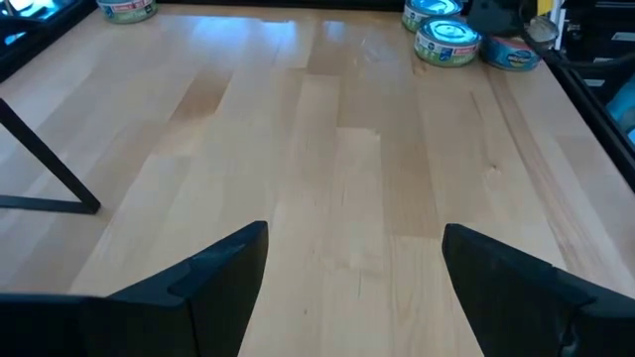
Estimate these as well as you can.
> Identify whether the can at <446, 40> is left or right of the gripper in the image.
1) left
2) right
2
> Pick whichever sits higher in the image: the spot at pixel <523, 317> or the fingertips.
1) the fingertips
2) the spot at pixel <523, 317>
1
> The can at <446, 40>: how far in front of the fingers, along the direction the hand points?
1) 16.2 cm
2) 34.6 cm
2
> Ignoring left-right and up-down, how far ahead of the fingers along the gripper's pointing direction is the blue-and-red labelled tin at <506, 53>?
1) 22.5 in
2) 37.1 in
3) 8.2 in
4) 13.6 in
4
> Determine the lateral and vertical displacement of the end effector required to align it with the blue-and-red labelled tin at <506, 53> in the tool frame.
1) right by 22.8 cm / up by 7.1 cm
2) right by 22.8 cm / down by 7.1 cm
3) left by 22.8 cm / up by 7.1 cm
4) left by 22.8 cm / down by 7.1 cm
1
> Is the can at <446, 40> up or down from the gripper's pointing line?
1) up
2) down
1
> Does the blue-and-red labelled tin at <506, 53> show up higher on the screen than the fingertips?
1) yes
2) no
1
